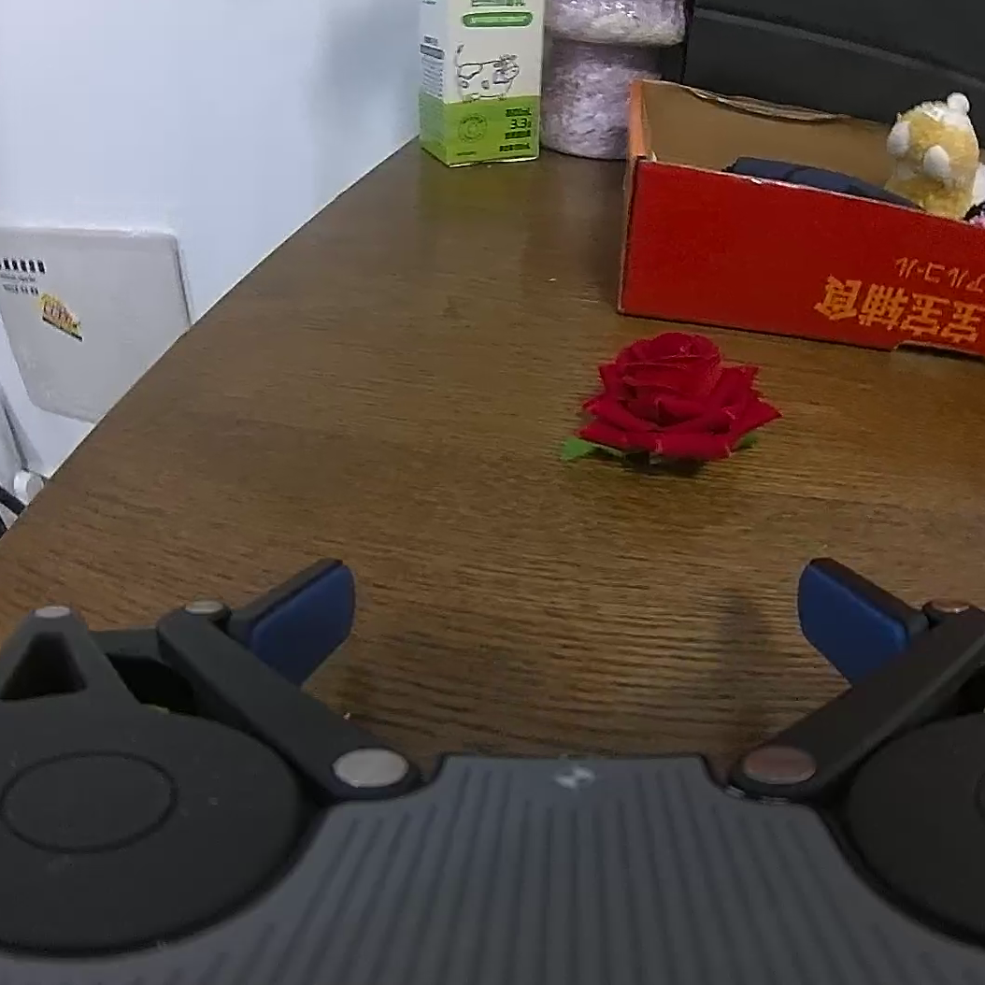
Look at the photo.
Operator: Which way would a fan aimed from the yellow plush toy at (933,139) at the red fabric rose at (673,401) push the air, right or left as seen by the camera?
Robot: Left
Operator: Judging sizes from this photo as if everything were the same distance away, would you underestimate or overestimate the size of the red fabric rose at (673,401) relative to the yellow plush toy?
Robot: Overestimate
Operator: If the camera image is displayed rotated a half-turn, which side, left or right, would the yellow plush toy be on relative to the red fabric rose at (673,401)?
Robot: Left
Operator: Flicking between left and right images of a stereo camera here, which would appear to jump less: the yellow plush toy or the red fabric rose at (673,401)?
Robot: The yellow plush toy
